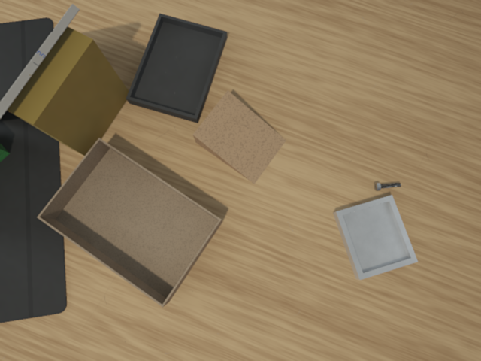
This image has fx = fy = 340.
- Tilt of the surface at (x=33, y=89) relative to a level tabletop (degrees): 0
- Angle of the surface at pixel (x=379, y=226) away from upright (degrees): 90
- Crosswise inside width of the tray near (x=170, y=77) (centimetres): 9
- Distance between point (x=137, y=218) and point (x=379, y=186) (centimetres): 32
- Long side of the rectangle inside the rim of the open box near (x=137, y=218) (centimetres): 18
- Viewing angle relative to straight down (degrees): 11
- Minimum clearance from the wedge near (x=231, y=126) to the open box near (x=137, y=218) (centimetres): 7
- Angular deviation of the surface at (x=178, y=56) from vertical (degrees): 90
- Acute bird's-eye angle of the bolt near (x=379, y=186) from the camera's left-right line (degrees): 5
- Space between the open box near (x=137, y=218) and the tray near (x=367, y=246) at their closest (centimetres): 15
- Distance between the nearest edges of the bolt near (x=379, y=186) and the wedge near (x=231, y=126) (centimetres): 13
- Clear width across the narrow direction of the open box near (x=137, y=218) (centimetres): 12
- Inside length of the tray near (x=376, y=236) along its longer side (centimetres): 8
